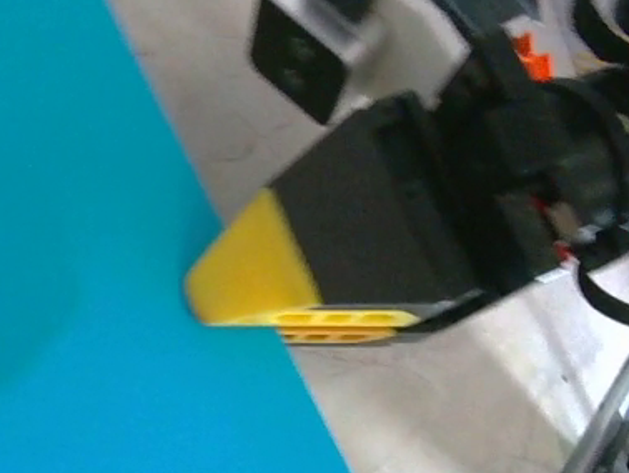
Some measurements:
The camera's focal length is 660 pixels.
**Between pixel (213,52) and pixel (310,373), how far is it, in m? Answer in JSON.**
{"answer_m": 0.134}

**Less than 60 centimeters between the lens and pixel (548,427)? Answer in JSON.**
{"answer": true}

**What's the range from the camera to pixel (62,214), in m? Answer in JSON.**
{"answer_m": 0.180}

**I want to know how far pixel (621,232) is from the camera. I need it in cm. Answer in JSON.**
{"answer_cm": 21.4}

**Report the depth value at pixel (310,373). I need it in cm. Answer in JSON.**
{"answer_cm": 25.8}

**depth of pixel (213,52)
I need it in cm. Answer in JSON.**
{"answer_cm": 26.8}

